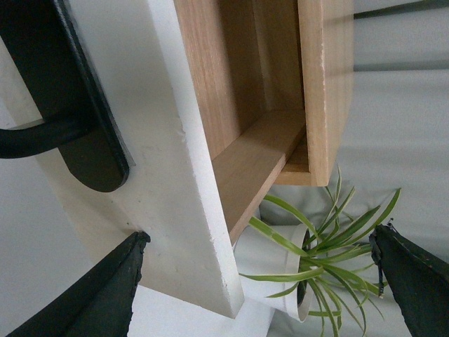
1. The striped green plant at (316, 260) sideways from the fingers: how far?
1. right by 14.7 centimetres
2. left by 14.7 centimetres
1. right by 14.7 centimetres
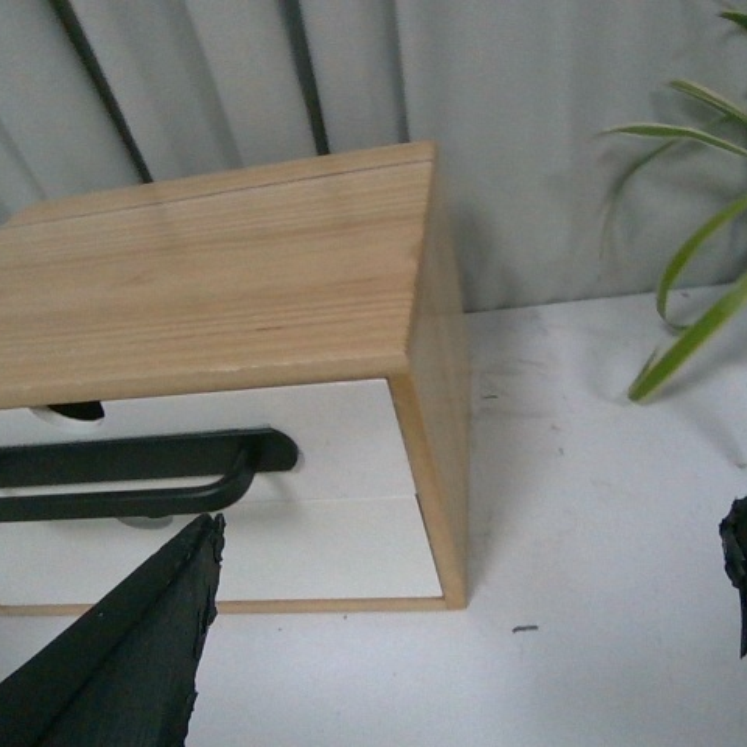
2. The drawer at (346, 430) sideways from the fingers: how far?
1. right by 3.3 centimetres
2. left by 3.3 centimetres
2. left by 3.3 centimetres
